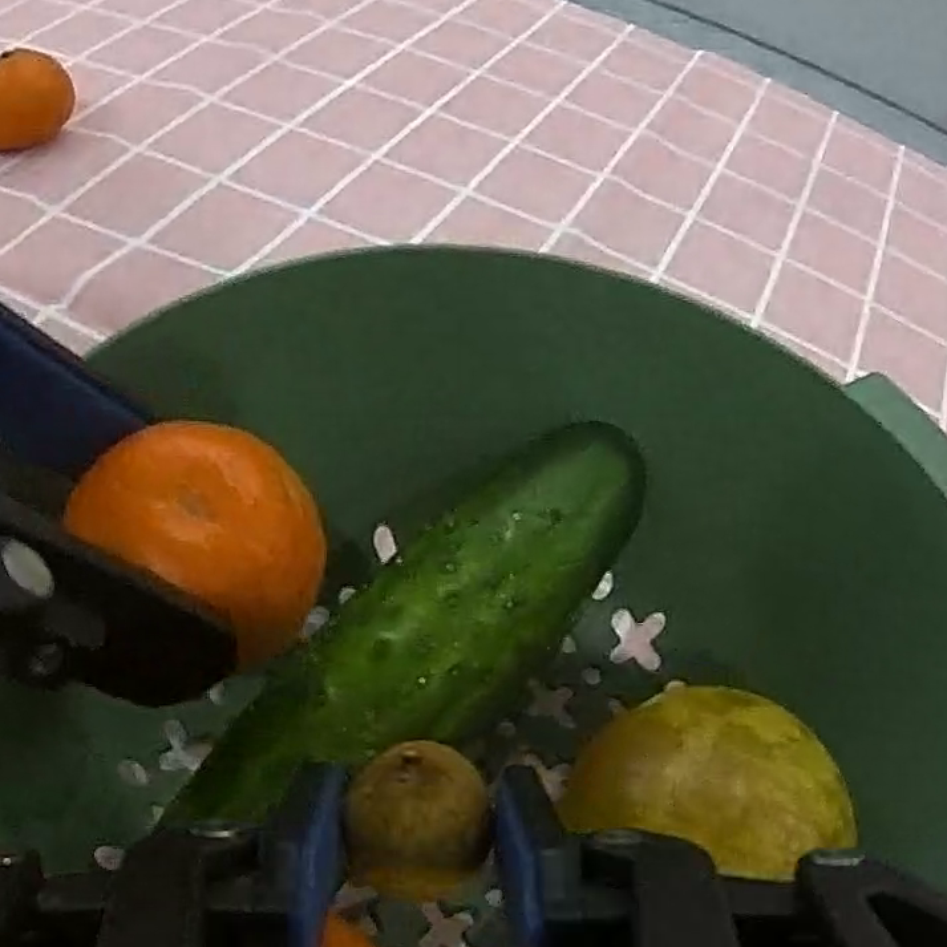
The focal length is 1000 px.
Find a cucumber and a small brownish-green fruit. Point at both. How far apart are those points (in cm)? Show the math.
Cucumber: at (462, 601), depth ≈ 18.6 cm
Small brownish-green fruit: at (417, 808), depth ≈ 14.6 cm
Gap across the image ≈ 3.0 cm
Depth gap = 18.6 − 14.6 = 4.0 cm
Distance = √(gap across the image² + depth gap²) = √(3.0² + 4.0²) = 5.0 cm
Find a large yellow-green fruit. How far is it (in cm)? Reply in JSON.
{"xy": [715, 785], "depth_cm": 15.6}
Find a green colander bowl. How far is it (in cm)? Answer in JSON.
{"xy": [873, 505], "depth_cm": 18.7}
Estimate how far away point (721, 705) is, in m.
0.17
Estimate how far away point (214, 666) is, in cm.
13.9
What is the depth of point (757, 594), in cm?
21.4
